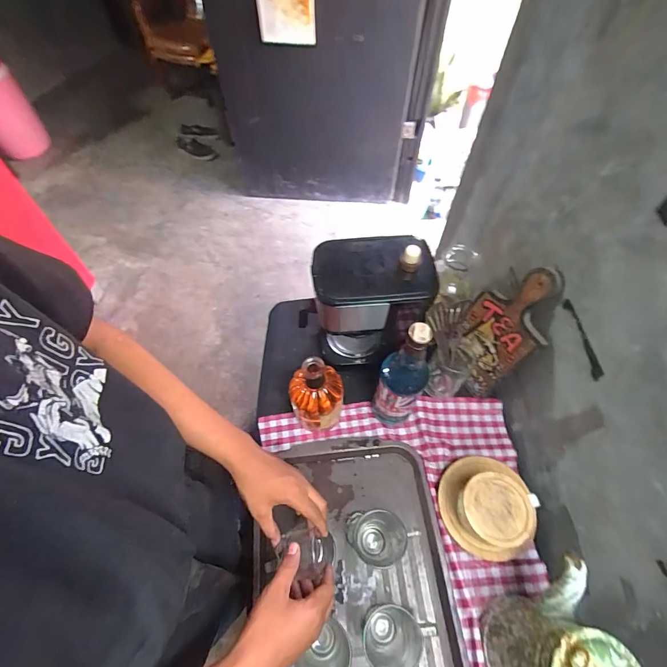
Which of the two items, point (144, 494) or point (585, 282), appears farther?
point (585, 282)

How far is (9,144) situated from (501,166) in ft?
8.640

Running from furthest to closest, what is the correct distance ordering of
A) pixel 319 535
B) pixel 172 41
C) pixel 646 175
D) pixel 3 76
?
pixel 172 41, pixel 3 76, pixel 319 535, pixel 646 175

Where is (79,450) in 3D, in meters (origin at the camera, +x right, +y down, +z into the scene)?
(-0.181, 0.084, 0.257)

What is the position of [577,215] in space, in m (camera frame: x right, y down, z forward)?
(0.342, -0.165, 0.505)

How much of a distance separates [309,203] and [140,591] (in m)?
2.153

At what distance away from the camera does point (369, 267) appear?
1.894 feet

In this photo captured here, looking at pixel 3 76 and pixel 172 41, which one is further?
pixel 172 41

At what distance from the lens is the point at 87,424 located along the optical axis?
0.268 m

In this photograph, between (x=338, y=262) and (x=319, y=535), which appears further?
(x=338, y=262)

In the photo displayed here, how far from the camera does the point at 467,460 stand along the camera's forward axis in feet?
2.116

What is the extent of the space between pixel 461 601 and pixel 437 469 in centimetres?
19.2

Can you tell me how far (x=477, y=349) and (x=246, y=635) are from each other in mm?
567

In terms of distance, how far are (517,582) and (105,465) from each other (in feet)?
2.058

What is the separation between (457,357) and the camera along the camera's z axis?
732 millimetres

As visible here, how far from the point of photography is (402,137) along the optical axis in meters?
1.855

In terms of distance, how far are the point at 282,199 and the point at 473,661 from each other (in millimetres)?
2168

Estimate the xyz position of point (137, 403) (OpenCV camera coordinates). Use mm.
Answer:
(-189, 67, 347)

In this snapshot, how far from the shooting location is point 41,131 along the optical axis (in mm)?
2087

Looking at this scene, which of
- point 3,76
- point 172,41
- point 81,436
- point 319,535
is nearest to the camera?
point 81,436

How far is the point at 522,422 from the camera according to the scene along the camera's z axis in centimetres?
66.5

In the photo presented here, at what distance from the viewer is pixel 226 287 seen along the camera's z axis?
185.2 centimetres

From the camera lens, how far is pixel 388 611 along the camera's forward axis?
1.814 feet
